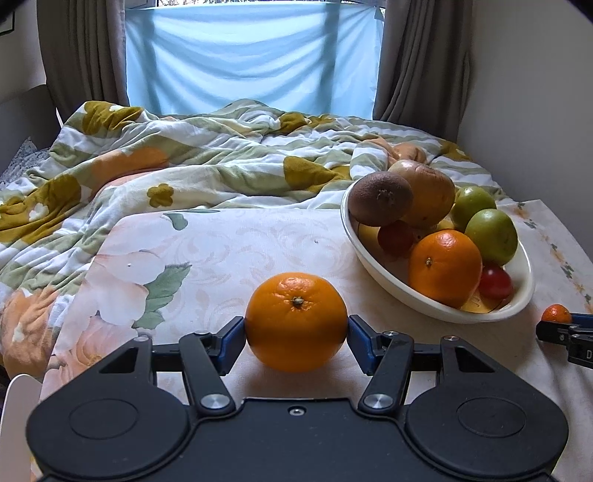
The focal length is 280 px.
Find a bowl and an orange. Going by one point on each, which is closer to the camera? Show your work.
Bowl: at (392, 280), depth ≈ 17.2 cm
Orange: at (295, 315), depth ≈ 12.7 cm
Depths: 12.7 < 17.2
Answer: orange
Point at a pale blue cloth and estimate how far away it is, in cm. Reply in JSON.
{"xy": [310, 57], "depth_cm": 111.0}
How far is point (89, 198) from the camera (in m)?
0.610
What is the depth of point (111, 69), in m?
0.838
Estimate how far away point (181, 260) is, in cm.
22.2
